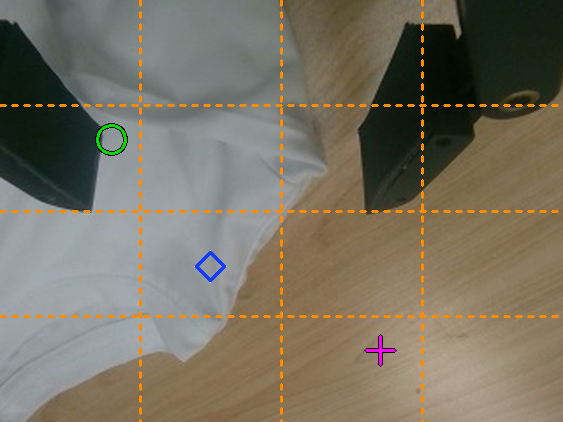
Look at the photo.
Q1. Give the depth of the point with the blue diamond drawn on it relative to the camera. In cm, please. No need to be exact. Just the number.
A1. 13

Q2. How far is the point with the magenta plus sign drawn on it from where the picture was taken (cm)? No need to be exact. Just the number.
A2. 17

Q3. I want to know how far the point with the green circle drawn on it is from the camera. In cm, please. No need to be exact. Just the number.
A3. 12

